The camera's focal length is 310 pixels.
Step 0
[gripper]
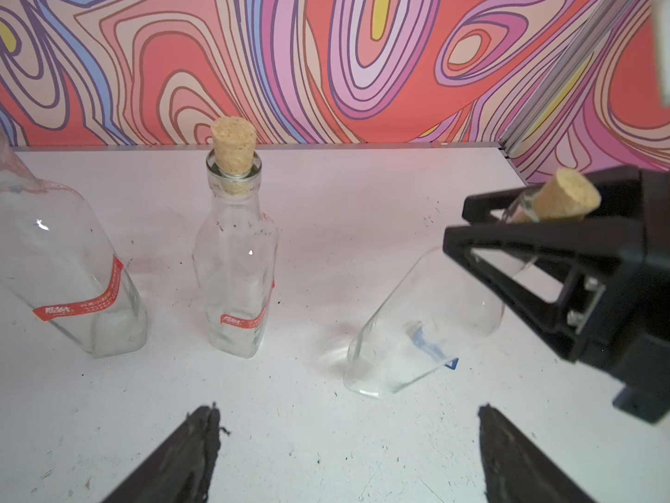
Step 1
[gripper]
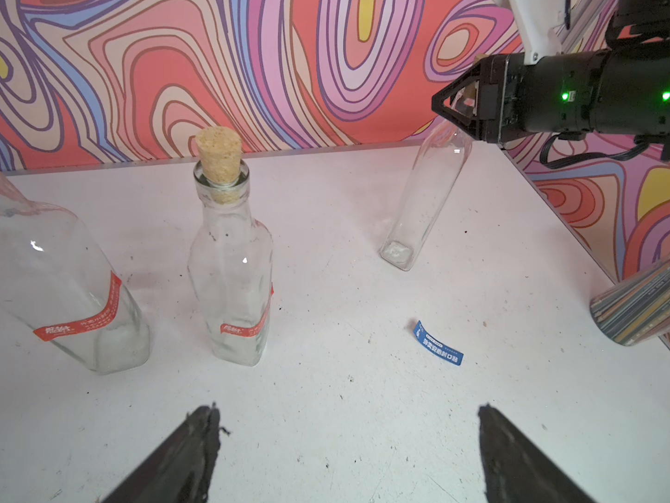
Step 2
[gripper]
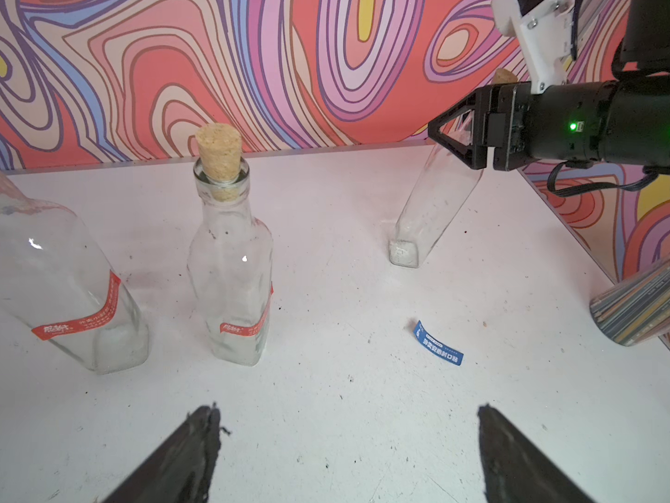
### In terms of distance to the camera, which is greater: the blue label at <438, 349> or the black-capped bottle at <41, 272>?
blue label

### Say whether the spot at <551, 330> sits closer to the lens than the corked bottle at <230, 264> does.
Nope.

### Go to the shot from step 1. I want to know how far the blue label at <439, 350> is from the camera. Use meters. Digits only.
0.428

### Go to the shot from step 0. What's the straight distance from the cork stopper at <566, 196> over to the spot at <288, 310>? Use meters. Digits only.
0.340

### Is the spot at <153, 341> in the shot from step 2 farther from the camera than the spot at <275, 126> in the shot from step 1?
Nope.

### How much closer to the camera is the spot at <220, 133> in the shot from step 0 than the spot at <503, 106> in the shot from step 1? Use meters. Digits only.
0.114

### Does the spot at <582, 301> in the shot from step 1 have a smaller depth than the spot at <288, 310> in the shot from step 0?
Nope.

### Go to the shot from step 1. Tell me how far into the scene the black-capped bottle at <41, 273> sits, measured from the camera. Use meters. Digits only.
0.203

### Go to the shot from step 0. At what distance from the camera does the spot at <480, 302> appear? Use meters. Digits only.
0.187

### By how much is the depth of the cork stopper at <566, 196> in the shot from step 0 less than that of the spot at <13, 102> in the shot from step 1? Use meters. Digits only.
0.278

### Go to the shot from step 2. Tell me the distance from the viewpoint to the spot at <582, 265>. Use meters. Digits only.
0.578

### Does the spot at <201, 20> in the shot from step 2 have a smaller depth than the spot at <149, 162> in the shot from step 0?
Yep.

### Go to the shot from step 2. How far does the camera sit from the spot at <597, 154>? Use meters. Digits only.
0.239

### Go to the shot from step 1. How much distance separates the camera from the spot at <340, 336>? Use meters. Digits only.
0.415

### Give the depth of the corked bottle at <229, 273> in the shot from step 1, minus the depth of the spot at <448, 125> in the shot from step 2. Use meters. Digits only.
-0.175

